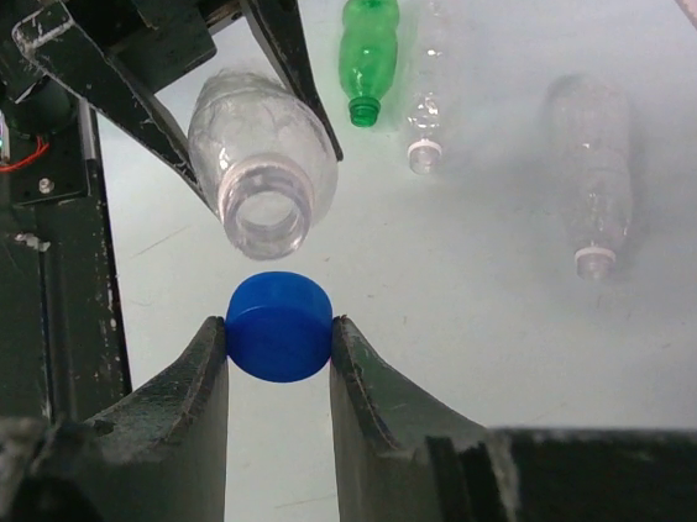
**What's nearer the camera in this picture, point (24, 363) or point (355, 110)?**
Point (24, 363).

**Distance of point (73, 302) from the lens, in centimetres?**
Approximately 44.3 centimetres.

**does point (286, 431) sit closer to the lens than point (674, 362) does**
Yes.

